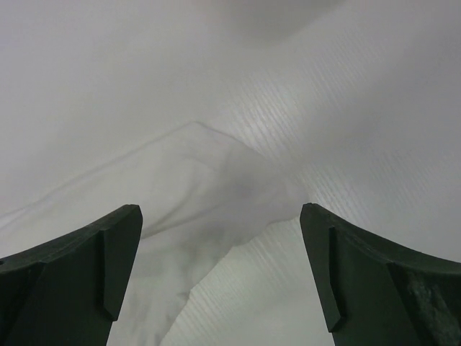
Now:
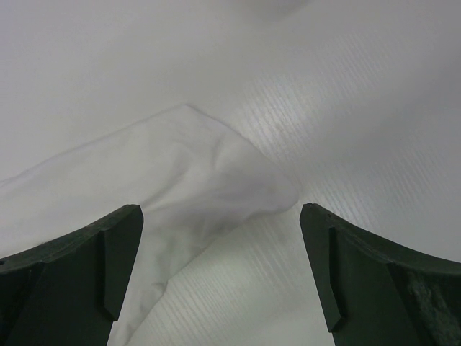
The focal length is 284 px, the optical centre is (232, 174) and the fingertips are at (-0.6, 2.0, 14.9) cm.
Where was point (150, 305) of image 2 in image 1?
[175, 314]
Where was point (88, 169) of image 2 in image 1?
[105, 189]
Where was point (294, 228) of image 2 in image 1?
[297, 229]
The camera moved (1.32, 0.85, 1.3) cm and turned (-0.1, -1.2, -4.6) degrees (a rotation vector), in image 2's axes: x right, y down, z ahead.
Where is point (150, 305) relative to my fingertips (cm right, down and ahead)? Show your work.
Same point in image 1: (175, 314)
Lens distortion: small
With the camera's turn undone = (175, 314) rotated by (0.1, 1.2, 4.6) degrees = (170, 308)
Disparity in x = 170 - 150 = 20 px
Pixels from centre = 170 - 232 = -62 px
Depth = (focal length × move right - pixels from centre × move ahead) / disparity = (284 × 1.32 - (-62) × 1.3) / 20 = (374.88 - (-80.6)) / 20 = 455.48 / 20 = 22.8 cm
Right of the camera = (x - centre x) × depth / focal length = (150 - 232) × 22.8 / 284 = -6.6 cm
Down from the camera = (y - centre y) × depth / focal length = (305 - 174) × 22.8 / 284 = 10.5 cm
Offset = (right, down, depth) - fingertips = (-6.6, 10.5, 22.8) - (-0.6, 2.0, 14.9) = (-6.0, 8.5, 7.9) cm
Between the fingers? no
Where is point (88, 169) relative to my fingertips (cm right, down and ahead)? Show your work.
Same point in image 1: (105, 189)
Lens distortion: small
With the camera's turn undone = (105, 189) rotated by (0.1, 1.2, 4.6) degrees = (111, 178)
Disparity in x = 111 - 88 = 23 px
Pixels from centre = 111 - 232 = -121 px
Depth = (focal length × move right - pixels from centre × move ahead) / disparity = (284 × 1.32 - (-121) × 1.3) / 23 = (374.88 - (-157.3)) / 23 = 532.18 / 23 = 23.1 cm
Right of the camera ≈ -11.9 cm
Down from the camera ≈ -0.5 cm
Offset = (right, down, depth) - fingertips = (-11.9, -0.5, 23.1) - (-0.6, 2.0, 14.9) = (-11.3, -2.5, 8.2) cm
Between the fingers? no
